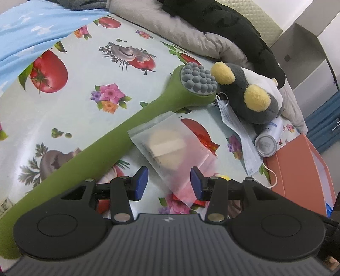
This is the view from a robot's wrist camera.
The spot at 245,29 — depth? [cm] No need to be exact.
42
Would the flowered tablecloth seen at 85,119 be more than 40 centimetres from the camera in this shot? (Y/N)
N
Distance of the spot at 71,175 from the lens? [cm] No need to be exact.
12
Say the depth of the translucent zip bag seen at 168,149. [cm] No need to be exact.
18
